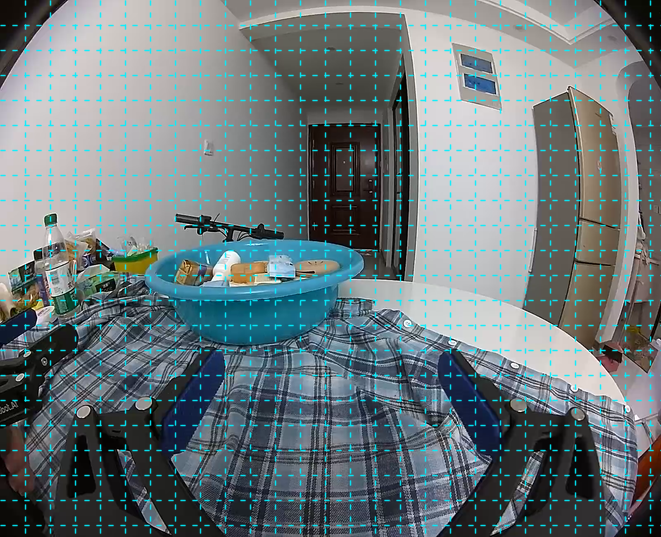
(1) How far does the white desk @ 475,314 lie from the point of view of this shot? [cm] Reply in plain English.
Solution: The white desk @ 475,314 lies at roughly 40.6 cm from the camera.
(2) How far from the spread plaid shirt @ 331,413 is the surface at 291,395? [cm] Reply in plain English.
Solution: The actual distance between the surface at 291,395 and the spread plaid shirt @ 331,413 is close to 4.2 cm.
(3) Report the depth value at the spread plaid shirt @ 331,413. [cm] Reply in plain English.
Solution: From the viewpoint of this photo, the spread plaid shirt @ 331,413 is 20.7 cm away.
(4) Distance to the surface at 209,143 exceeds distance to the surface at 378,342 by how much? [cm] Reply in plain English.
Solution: The surface at 209,143 is farther from the camera than the surface at 378,342 by 98.6 cm.
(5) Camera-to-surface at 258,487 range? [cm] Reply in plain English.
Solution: As far as I can tell, the surface at 258,487 is 13.0 cm from the camera.
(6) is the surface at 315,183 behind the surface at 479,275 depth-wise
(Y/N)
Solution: Y
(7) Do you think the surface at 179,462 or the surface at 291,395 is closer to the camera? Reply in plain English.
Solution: The nearer to the camera, of the surface at 179,462 and the surface at 291,395, is the surface at 179,462.
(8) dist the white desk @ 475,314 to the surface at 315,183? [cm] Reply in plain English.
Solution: The estimated distance from the surface at 315,183 to the white desk @ 475,314 is 407.8 cm.
